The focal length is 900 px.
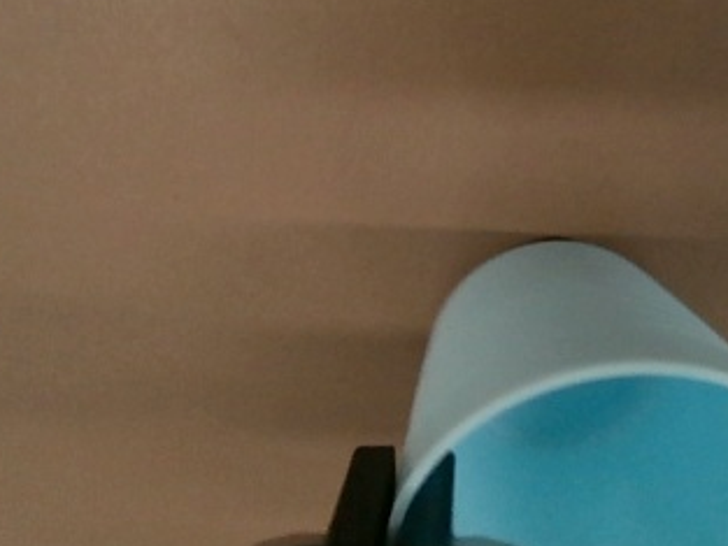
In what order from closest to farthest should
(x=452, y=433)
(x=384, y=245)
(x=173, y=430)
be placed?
(x=452, y=433) → (x=384, y=245) → (x=173, y=430)

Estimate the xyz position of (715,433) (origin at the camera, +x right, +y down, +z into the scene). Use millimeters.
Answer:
(73, 34, 185)

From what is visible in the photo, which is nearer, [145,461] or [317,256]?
[317,256]

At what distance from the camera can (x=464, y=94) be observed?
193 mm

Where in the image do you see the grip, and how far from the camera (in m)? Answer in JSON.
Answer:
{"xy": [364, 523], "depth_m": 0.139}

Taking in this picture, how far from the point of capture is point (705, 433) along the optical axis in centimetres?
18.8

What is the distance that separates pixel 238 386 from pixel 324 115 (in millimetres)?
69

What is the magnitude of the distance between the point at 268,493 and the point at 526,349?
108mm

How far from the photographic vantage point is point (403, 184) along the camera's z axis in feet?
0.659

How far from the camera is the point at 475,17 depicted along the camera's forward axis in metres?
0.187

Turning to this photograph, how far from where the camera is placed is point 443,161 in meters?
0.198

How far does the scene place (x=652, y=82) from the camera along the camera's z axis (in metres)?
0.188

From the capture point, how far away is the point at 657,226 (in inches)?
7.82

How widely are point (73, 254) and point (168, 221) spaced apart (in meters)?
0.024

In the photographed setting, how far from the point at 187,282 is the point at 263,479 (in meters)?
0.054

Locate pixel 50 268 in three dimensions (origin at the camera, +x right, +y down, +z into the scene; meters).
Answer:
(-0.071, -0.002, 0.216)

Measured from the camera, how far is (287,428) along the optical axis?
0.737 ft

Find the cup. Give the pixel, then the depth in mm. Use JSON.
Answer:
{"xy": [636, 442], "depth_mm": 208}

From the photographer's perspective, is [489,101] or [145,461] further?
[145,461]
